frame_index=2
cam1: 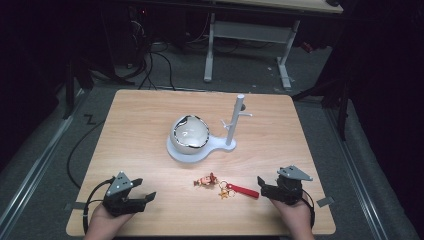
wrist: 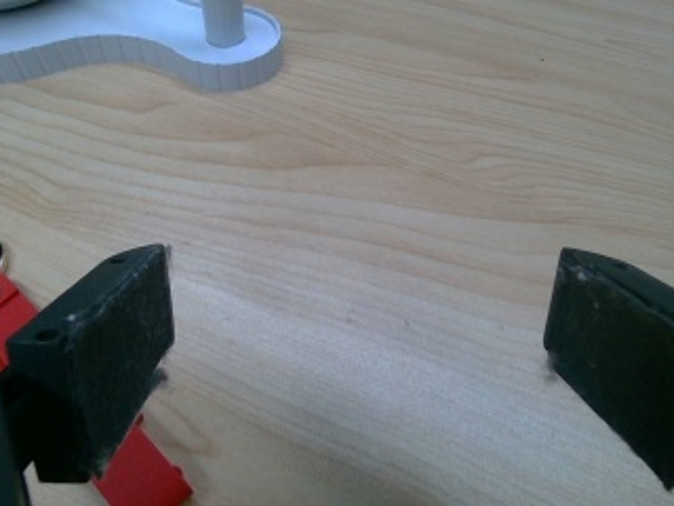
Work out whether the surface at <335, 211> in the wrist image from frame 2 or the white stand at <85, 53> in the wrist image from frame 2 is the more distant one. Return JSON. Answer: {"result": "white stand at <85, 53> in the wrist image from frame 2"}
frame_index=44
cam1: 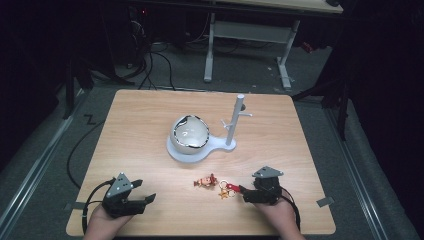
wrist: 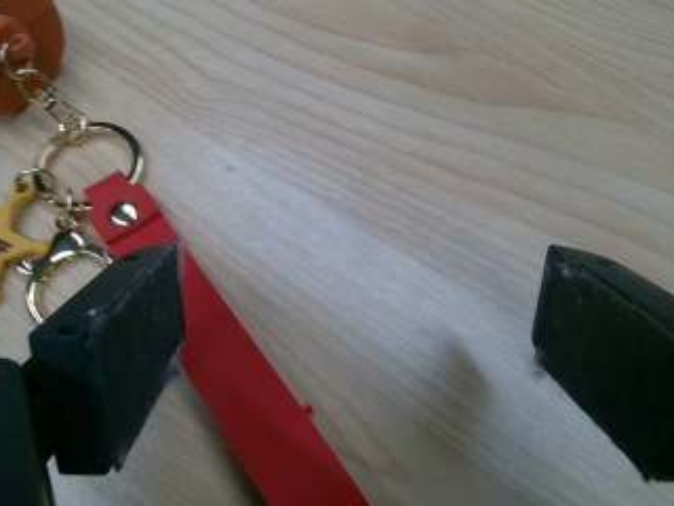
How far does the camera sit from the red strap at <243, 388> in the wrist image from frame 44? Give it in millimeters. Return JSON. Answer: {"result_mm": 101}
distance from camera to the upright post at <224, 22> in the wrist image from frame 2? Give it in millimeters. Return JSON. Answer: {"result_mm": 220}
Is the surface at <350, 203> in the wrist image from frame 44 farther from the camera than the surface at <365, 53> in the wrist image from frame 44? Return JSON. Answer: {"result": false}
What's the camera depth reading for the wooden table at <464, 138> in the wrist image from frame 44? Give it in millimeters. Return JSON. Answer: {"result_mm": 145}
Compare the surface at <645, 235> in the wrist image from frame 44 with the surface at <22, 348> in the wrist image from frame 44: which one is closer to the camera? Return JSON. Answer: {"result": "surface at <22, 348> in the wrist image from frame 44"}
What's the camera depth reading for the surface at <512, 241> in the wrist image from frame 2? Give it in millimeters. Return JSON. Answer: {"result_mm": 185}
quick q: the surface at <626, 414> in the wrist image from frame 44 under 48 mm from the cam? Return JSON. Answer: {"result": false}
